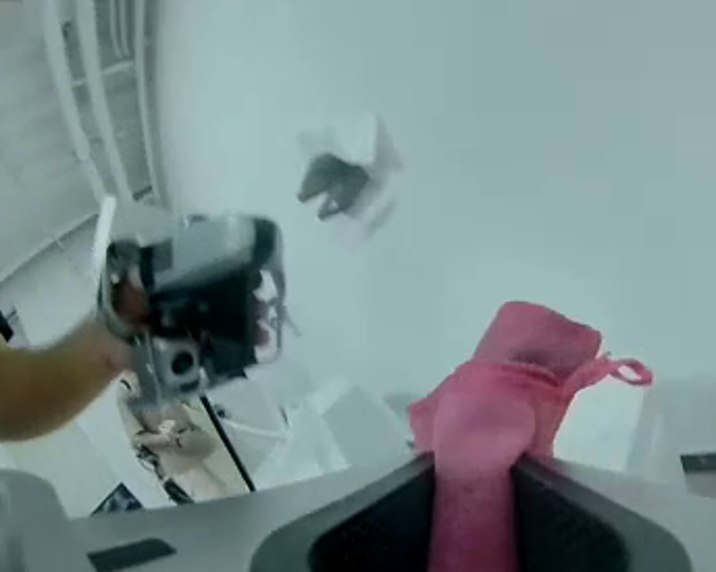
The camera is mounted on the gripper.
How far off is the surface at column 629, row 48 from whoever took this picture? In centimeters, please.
23.1 centimeters

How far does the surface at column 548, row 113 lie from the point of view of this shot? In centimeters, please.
34.8 centimeters

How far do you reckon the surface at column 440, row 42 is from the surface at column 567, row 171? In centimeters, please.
28.0 centimeters

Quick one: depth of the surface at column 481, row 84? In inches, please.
15.7 inches

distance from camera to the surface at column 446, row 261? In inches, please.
24.2 inches

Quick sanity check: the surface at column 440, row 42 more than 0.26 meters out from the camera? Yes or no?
yes

